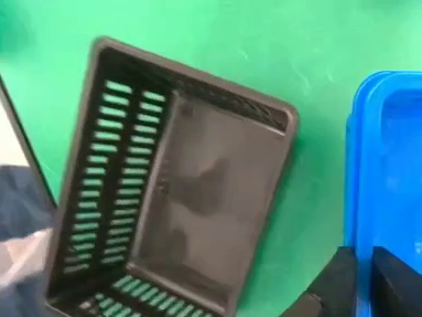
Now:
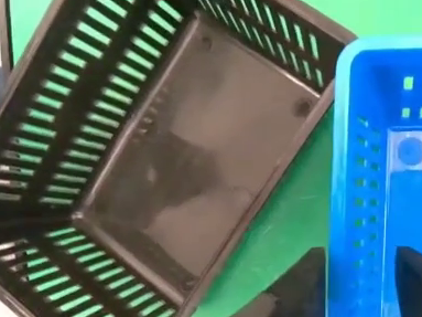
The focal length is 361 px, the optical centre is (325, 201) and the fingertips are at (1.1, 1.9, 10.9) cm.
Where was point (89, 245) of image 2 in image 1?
[145, 285]
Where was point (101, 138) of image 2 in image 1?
[132, 205]
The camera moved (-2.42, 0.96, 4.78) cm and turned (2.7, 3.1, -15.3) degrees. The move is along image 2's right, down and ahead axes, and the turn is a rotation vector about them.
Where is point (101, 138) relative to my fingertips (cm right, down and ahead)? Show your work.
Same point in image 1: (132, 205)
Lens distortion: small
With the camera's turn undone = (132, 205) rotated by (-2.7, -3.1, 15.3) degrees = (110, 167)
Disparity in y = 167 - 138 = 29 px
Pixels from centre = 167 - 201 = -34 px
Depth = (focal length * move down - pixels from centre * move ahead) / disparity = (361 * 0.96 - (-34) * 4.78) / 29 = (346.56 - (-162.52)) / 29 = 509.08 / 29 = 17.6 cm
Right of the camera = (x - centre x) * depth / focal length = (101 - 325) * 17.6 / 361 = -10.9 cm
Down from the camera = (y - centre y) * depth / focal length = (138 - 201) * 17.6 / 361 = -3.1 cm
From the fingertips = (right, down, depth) - fingertips = (-10.9, -3.1, 17.6) - (1.1, 1.9, 10.9) = (-12.0, -5.0, 6.7) cm
Between the fingers? no
